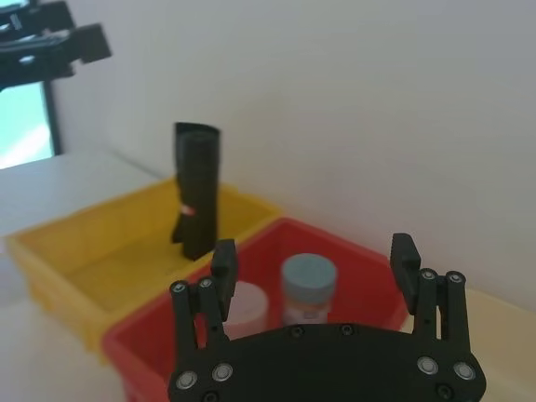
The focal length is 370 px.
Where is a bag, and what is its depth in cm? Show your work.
Location: (194, 194)
Endpoints: (178, 191), (217, 192)
Span in pixels = sqrt((217 - 178)^2 + (192 - 191)^2) = 39 px
Physical span: about 4.1 cm
Distance = focal length * physical span / span in pixels = 370 * 4.1 / 39 = 38.9 cm
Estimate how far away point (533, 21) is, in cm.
27.7
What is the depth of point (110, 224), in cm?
42.5
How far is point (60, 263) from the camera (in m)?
0.390
